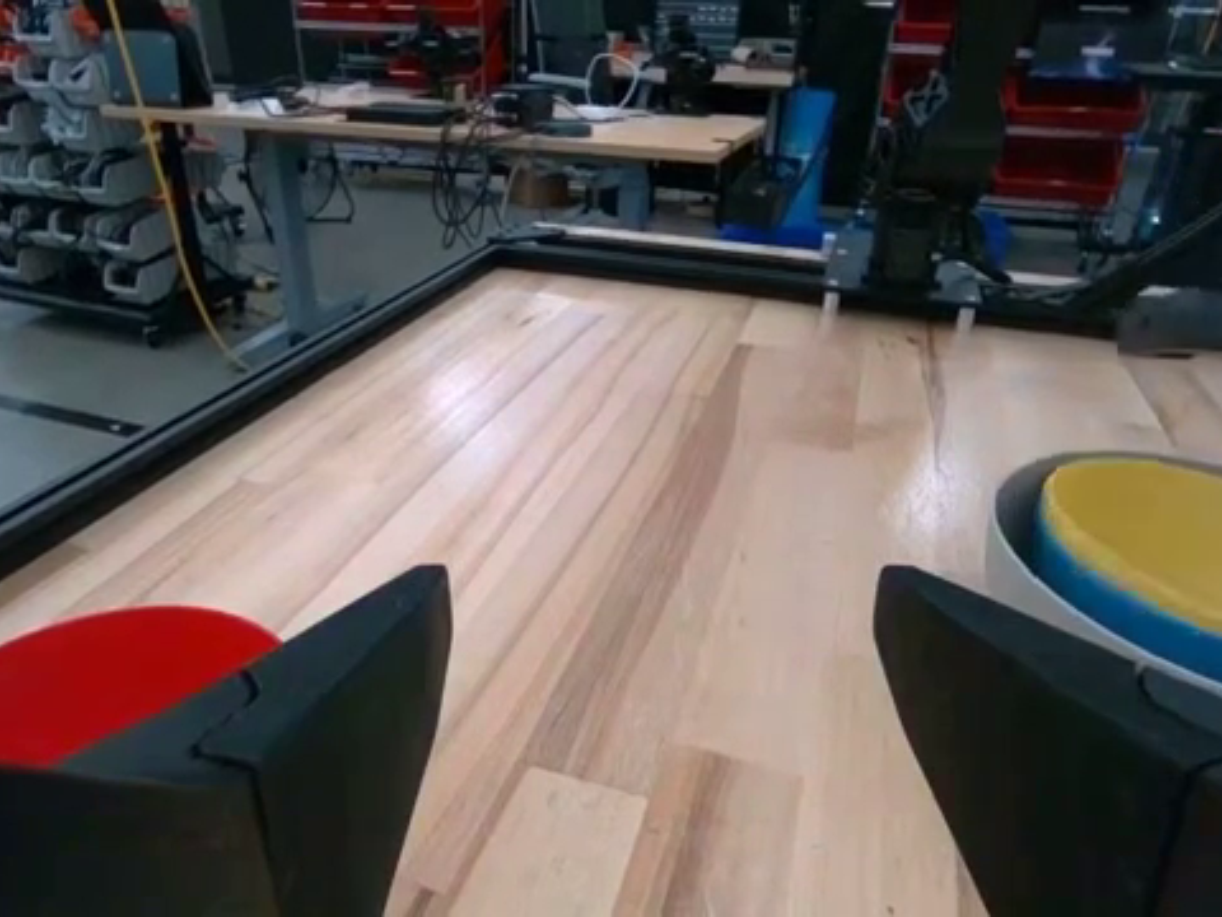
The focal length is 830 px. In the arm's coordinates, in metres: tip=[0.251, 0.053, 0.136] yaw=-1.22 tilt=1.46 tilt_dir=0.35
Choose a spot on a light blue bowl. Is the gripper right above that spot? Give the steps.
Light blue bowl: pixel (1149, 632)
Where the gripper would land: below the image
Gap right in the image ≈ 0.170 m
Gap up in the image ≈ 0.120 m
Image right, in the arm's axes = (cos(yaw), sin(yaw)) = (cos(-1.22), sin(-1.22)) = (0.344, -0.939)
Image up, in the arm's axes = (-sin(yaw), cos(yaw)) = (0.939, 0.344)
Move = gap right * image right + gap up * image up = 0.170 * (0.344, -0.939) + 0.120 * (0.939, 0.344) = (0.171, -0.118) m
Target = tip + move = (0.251, 0.053) + (0.171, -0.118) = (0.422, -0.065) m
Distance to move = sqrt(0.171^2 + (-0.118)^2) = 0.208 m
Lined up (within 0.02 m)? 0.208 >= 0.02, so no
